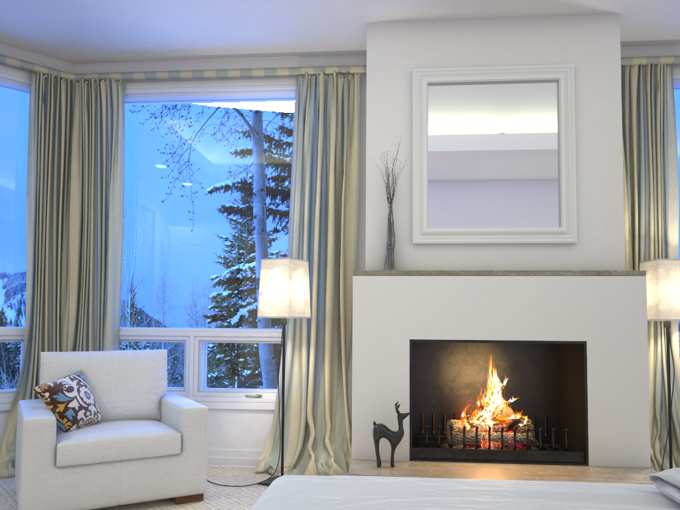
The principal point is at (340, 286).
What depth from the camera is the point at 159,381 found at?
317 centimetres

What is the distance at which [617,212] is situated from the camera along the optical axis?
3039 millimetres

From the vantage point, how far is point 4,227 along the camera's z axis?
11.6 feet

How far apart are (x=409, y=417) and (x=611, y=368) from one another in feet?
3.36

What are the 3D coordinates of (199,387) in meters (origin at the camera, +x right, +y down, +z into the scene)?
(-0.86, 0.61, 3.58)

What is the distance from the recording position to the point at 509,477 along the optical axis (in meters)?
2.65

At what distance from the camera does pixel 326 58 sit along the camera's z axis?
3.62 metres

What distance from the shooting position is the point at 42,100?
360cm

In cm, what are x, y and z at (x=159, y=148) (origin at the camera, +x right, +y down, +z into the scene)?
(-115, -88, 376)

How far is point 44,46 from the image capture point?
353cm

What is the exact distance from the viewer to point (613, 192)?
3047mm

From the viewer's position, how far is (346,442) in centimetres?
340

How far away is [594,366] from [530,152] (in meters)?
1.14

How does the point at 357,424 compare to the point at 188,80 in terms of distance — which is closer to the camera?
the point at 357,424

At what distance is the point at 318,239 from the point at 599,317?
61.9 inches

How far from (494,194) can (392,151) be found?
1.92 ft

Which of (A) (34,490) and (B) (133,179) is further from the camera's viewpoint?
(B) (133,179)

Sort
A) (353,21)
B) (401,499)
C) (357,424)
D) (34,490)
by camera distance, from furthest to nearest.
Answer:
(353,21)
(357,424)
(34,490)
(401,499)

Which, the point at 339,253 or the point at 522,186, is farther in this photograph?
the point at 339,253

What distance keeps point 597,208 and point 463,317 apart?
91cm

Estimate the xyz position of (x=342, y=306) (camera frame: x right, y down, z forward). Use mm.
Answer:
(14, 116, 3420)

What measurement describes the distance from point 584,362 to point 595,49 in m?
1.64

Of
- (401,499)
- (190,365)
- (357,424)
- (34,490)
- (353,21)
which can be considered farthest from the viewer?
(190,365)
